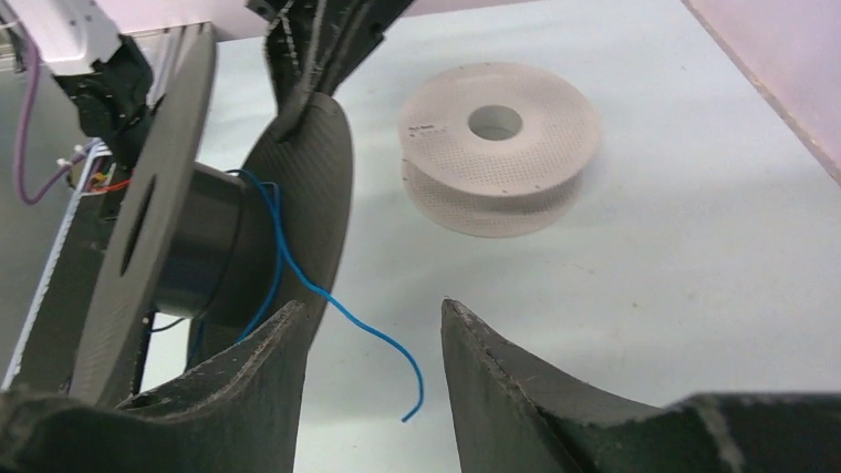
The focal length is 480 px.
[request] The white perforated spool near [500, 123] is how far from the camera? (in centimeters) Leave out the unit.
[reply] 50.7
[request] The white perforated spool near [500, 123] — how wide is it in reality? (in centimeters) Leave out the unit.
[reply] 18.1
